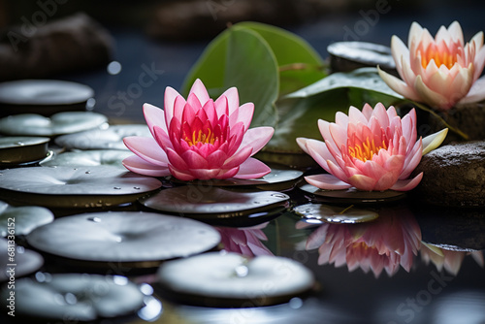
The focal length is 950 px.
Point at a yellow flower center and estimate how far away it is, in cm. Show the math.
Location: (366, 149)
Opposite edges: (348, 153), (386, 145)
Size in the image = √((386 − 348)² + (153 − 145)²) = 39 px
Actual size ≈ 3.1 cm
Distance from the camera = focal length × actual size / size in the image = 950 × 3.1 / 39 = 75.5 cm
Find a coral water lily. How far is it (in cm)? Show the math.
Location: (199, 138)
Opposite edges: (123, 140), (273, 132)
Size in the image = √((273 − 123)² + (140 − 132)²) = 150 px
Actual size ≈ 12.1 cm
Distance from the camera = focal length × actual size / size in the image = 950 × 12.1 / 150 = 76.6 cm
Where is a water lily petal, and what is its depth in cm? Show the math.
Location: (327, 181)
Opposite edges: (305, 178), (351, 185)
Size in the image = √((351 − 305)² + (185 − 178)²) = 47 px
Actual size ≈ 3.9 cm
Distance from the camera = focal length × actual size / size in the image = 950 × 3.9 / 47 = 78.8 cm
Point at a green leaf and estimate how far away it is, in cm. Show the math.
Location: (348, 81)
Opposite edges: (286, 96), (401, 95)
Size in the image = √((401 − 286)² + (96 − 95)²) = 115 px
Actual size ≈ 11.0 cm
Distance from the camera = focal length × actual size / size in the image = 950 × 11.0 / 115 = 90.9 cm
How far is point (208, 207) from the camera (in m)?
0.723
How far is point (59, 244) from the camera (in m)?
0.656
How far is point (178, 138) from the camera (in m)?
0.754
